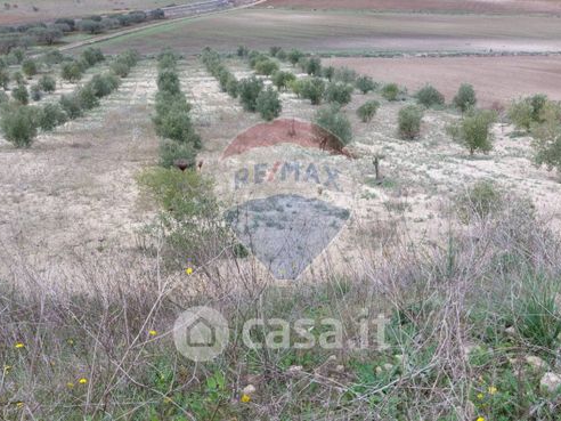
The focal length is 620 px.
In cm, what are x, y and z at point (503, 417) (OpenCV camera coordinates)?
(136, 126, 379)

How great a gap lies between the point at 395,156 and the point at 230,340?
21.7 meters

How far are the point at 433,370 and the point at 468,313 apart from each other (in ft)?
1.71

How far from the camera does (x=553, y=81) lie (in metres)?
52.5

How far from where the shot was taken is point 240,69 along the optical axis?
202 feet

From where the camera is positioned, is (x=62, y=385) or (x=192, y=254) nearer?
(x=62, y=385)

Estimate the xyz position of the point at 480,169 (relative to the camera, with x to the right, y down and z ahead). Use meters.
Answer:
(7.58, -1.56, 23.53)

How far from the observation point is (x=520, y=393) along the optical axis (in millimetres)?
3861

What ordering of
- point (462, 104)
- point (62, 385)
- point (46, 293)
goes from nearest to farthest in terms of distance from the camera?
1. point (62, 385)
2. point (46, 293)
3. point (462, 104)

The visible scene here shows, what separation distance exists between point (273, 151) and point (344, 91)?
2618 cm

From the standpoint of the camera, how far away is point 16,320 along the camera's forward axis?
5319 millimetres

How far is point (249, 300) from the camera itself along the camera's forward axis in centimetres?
482

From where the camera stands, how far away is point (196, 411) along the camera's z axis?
160 inches

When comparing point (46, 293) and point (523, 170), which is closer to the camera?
point (46, 293)

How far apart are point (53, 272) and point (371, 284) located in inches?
137

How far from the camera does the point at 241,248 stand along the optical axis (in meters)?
7.13

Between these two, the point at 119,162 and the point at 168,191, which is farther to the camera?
the point at 119,162

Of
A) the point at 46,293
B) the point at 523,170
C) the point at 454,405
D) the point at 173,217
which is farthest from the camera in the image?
the point at 523,170

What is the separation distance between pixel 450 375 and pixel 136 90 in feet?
149

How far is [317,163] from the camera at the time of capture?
64.2ft

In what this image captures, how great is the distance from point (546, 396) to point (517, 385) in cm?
18

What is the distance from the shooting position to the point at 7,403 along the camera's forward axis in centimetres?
387

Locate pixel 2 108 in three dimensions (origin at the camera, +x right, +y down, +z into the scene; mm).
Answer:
(-14788, -5405, 33134)
